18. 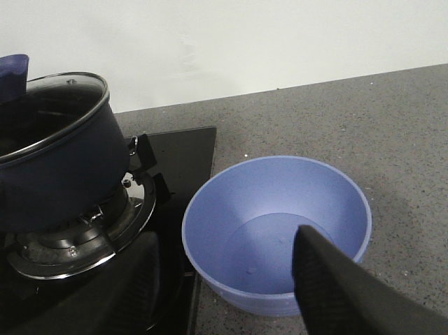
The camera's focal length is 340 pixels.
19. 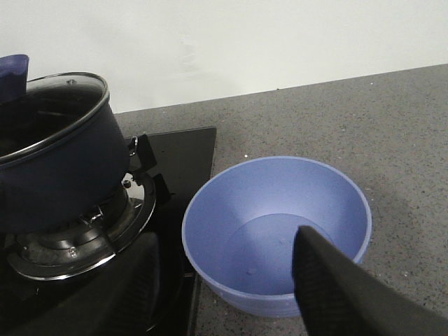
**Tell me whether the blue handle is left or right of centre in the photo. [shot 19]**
left

